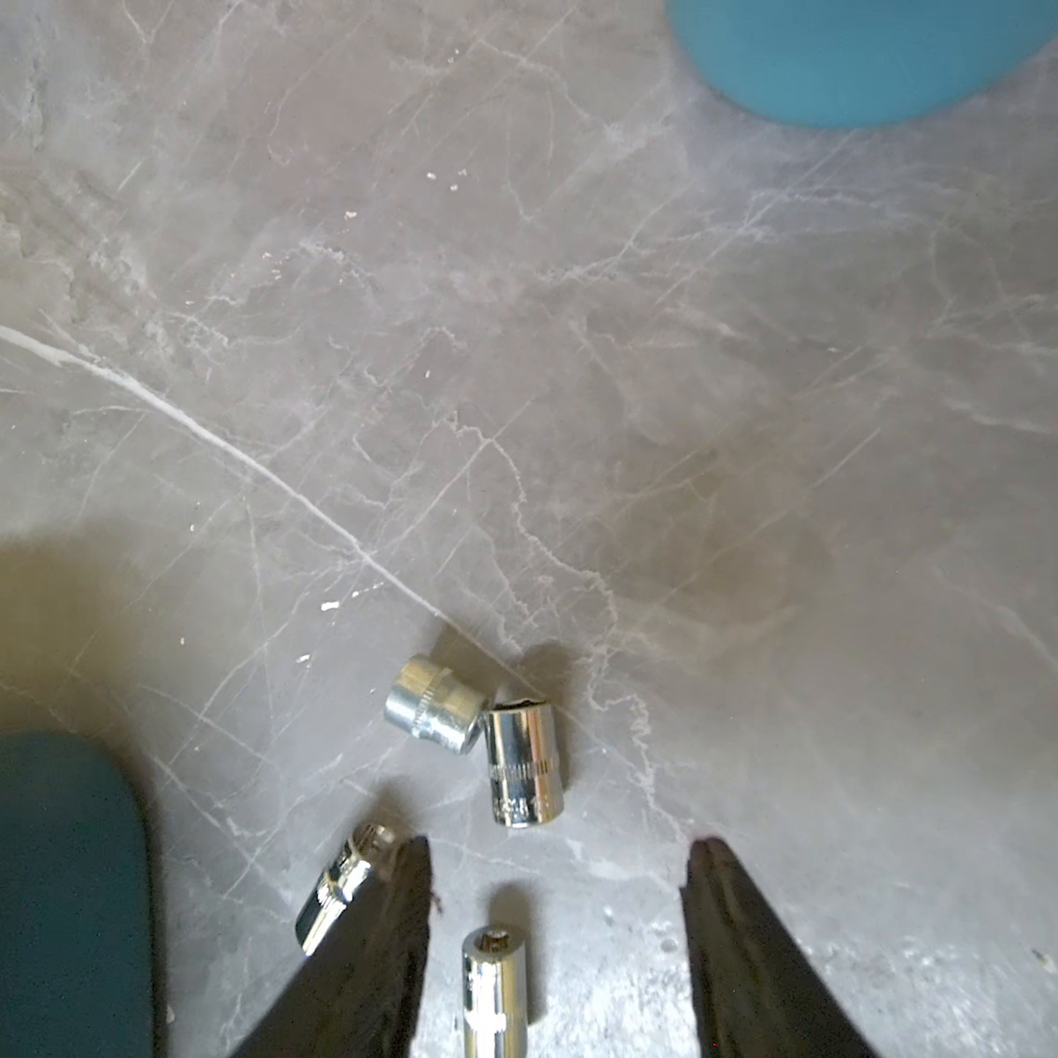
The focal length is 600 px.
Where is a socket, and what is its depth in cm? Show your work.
Location: (494, 994)
Edge pixels: (463, 992), (527, 991)
Apparent size = sqrt((527 - 463)**2 + (992 - 991)**2) = 64 px
Physical size ~ 1.6 cm
Depth = focal length * physical size / apparent size = 600 * 1.6 / 64 = 15.0 cm
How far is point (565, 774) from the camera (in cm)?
15.5
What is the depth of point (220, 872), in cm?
18.5
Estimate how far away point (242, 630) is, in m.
0.189
